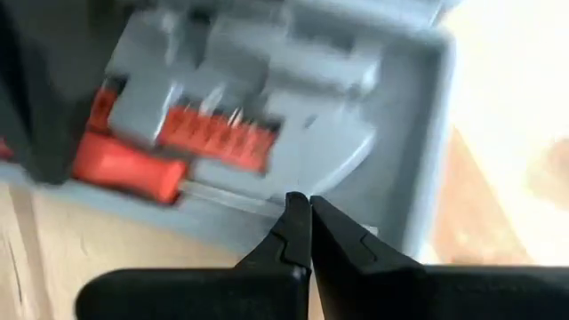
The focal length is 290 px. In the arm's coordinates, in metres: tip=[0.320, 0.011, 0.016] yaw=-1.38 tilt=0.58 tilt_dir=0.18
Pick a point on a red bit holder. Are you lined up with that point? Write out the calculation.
Red bit holder: at (214, 133)
Spot straight below the gripper: (305, 212)
Error right in the image ≈ -0.042 m
Error up in the image ≈ 0.034 m
Image right, in the arm's axes = (cos(yaw), sin(yaw)) = (cos(-1.38), sin(-1.38)) = (0.190, -0.982)
Image up, in the arm's axes = (-sin(yaw), cos(yaw)) = (0.982, 0.190)
Move = error right × image right + error up × image up = -0.042 × (0.190, -0.982) + 0.034 × (0.982, 0.190) = (0.025, 0.048) m
Goal = tip + move = (0.320, 0.011) + (0.025, 0.048) = (0.345, 0.059) m
Distance to move = √(0.025² + 0.048²) = 0.054 m
Lined up (within 0.02 m)? 0.054 ≥ 0.02, so no
